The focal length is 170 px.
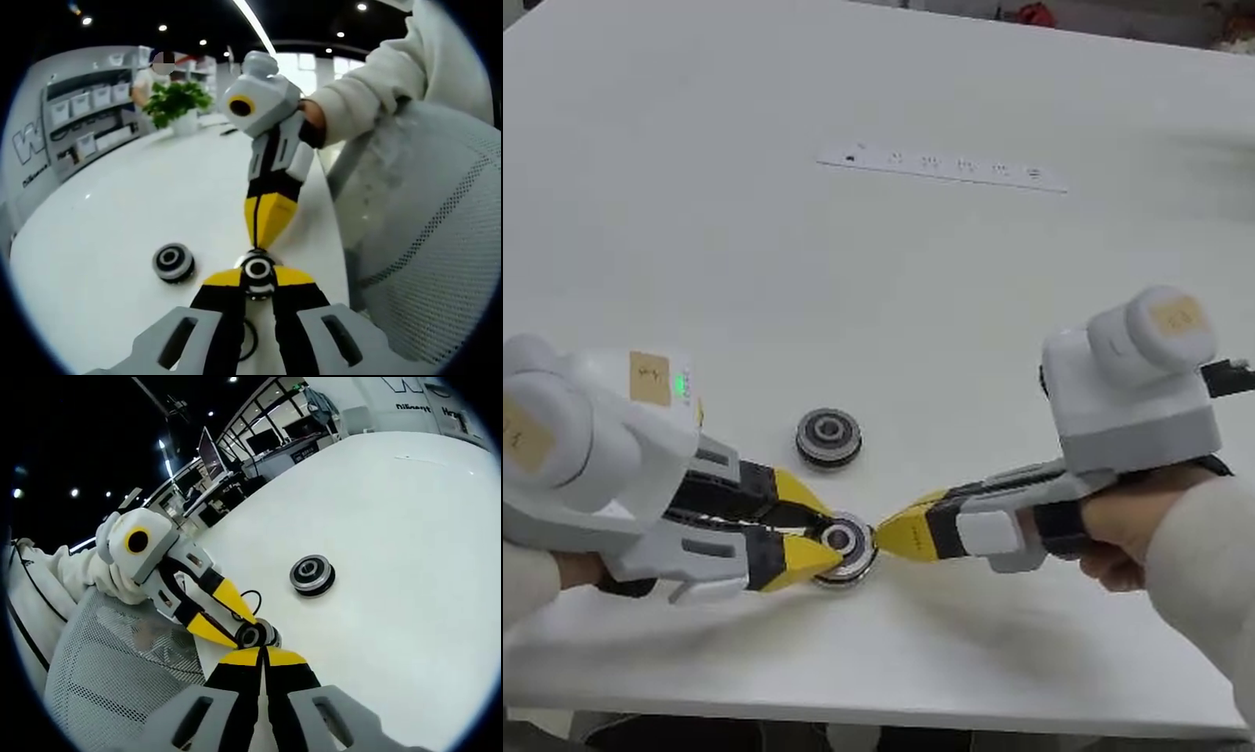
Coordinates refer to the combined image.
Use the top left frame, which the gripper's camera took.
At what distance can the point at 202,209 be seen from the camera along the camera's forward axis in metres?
0.229

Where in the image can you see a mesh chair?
(439, 258)

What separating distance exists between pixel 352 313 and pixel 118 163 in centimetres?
76.9

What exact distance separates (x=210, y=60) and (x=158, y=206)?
5074mm

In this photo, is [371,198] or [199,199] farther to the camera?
[199,199]

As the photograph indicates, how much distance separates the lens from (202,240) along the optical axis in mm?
179

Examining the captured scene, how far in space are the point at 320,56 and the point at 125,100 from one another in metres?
5.152

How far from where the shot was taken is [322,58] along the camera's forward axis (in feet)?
11.543

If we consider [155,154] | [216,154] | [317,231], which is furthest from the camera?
[155,154]

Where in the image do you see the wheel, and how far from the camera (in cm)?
[257, 268], 12.4 cm

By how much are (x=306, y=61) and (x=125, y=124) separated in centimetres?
498.7

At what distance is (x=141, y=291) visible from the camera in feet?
0.376

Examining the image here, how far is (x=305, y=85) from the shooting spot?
4.071 m

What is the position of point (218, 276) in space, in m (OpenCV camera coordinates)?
(-0.023, 0.052, 0.092)

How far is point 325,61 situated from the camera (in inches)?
140.09

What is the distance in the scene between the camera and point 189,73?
2.611 m

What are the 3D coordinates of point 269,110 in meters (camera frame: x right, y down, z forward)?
(0.014, -0.081, 0.150)

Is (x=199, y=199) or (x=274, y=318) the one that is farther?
(x=199, y=199)

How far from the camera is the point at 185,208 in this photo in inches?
9.15
